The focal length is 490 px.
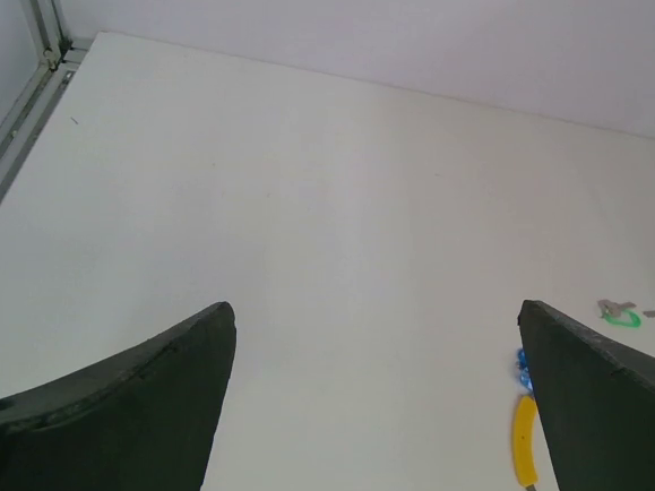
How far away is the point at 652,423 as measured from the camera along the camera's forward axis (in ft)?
0.235

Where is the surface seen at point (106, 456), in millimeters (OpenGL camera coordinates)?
(-36, -35, -84)

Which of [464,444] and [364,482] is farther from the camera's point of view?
[464,444]

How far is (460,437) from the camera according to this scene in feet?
1.360

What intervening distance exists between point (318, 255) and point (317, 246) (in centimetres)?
1.2

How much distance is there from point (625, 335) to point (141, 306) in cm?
50.1

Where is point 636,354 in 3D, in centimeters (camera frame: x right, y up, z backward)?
(6.4, -2.3, -9.4)

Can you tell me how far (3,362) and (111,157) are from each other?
0.233 metres

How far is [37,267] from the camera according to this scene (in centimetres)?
45.2

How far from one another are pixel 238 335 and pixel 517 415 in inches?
10.46

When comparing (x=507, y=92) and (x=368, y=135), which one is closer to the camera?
(x=368, y=135)

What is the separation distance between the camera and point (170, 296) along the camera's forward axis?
0.454m

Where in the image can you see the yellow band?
[523,439]

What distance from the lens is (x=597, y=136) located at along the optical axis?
2.441 ft

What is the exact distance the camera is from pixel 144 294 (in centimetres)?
45.3

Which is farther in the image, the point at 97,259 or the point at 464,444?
the point at 97,259

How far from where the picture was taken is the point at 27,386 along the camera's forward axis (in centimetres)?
39.1

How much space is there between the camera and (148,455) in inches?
3.84
